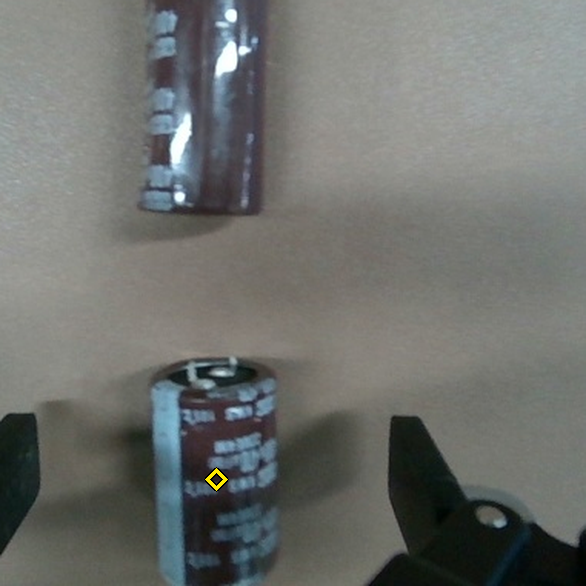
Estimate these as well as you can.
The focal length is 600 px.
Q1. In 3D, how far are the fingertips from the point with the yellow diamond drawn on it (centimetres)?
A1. Roughly 3.5 cm.

